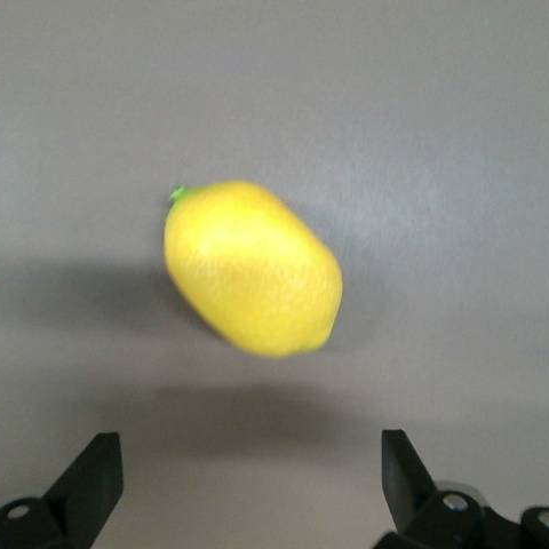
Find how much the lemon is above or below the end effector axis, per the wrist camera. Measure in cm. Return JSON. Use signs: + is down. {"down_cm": -6.1}
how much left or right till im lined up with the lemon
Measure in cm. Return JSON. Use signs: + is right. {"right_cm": 0.1}
